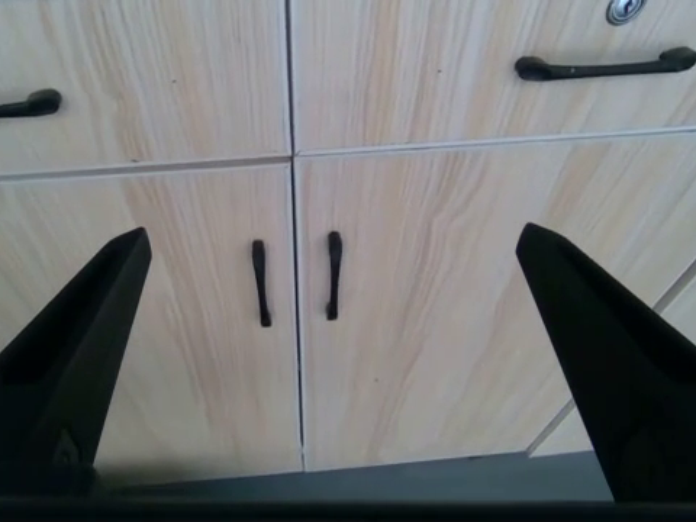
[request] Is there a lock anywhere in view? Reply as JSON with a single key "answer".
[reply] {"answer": "yes"}
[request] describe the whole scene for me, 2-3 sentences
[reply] The camera faces a set of pale wood-grain cabinets with dark handles, with drawer-like fronts above and two doors side by side below. A round metal lock is at the top right, and a strip of grey floor shows along the bottom. Two black gripper fingers reach in from the left and right edges.
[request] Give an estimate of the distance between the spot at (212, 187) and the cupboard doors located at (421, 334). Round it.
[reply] 37 cm
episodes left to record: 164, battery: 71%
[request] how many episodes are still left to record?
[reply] 164 episodes
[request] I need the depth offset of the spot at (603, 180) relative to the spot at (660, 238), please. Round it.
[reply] -8 cm
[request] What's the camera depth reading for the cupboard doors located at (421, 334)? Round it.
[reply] 66 cm
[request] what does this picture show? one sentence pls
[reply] Light wood-grain cabinet fronts with dark handles, seen between two black gripper fingers.
